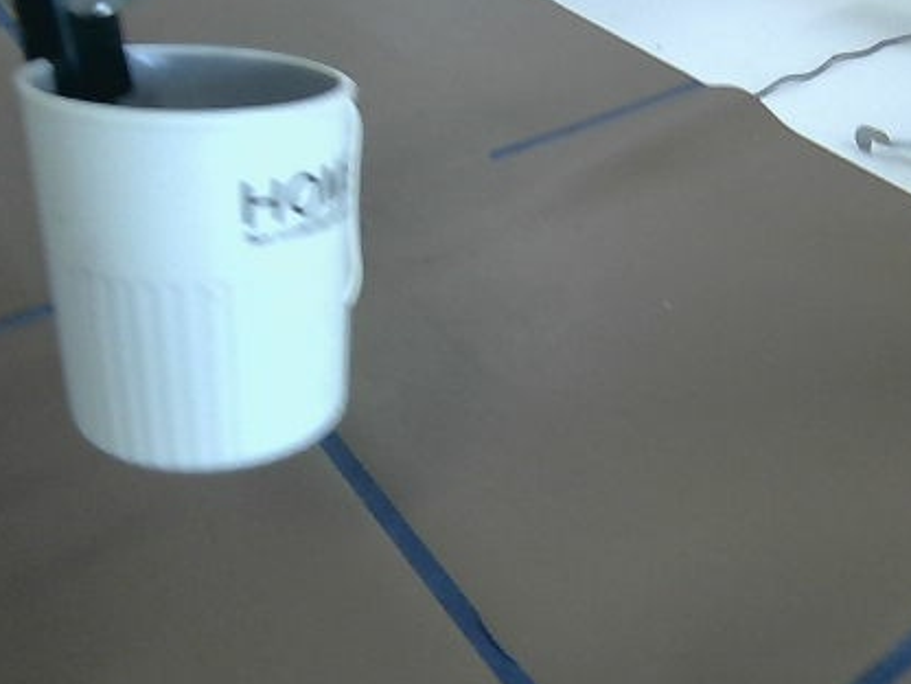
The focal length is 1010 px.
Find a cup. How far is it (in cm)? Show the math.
Position in the image: (198, 198)
Endpoints: (51, 279), (358, 228)
Size in the image = √((358 − 51)² + (279 − 228)²) = 311 px
True size ≈ 8.9 cm
Distance = focal length × true size / size in the image = 1010 × 8.9 / 311 = 28.9 cm
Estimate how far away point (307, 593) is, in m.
0.401
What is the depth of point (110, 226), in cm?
27.7
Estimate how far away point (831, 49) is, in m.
1.073
